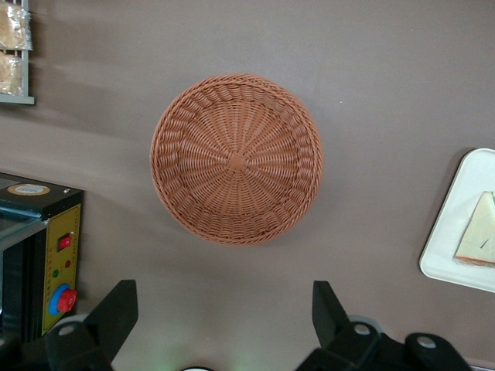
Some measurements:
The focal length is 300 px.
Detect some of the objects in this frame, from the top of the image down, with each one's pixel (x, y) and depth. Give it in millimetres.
1. metal rack: [25, 98], 521 mm
2. round wicker basket: [236, 159], 546 mm
3. white rectangular plate: [475, 175], 549 mm
4. black and yellow machine: [40, 222], 467 mm

